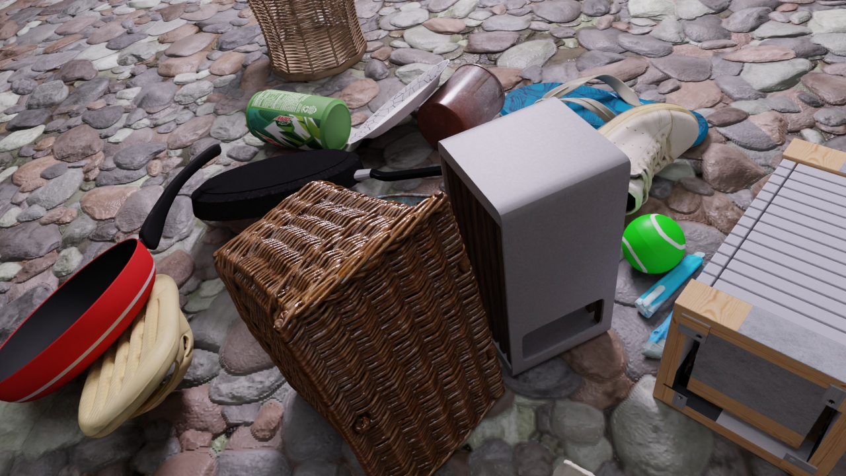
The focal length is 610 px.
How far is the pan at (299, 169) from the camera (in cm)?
77.5
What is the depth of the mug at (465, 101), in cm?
88.5
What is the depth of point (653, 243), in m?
0.628
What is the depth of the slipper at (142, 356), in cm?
64.9
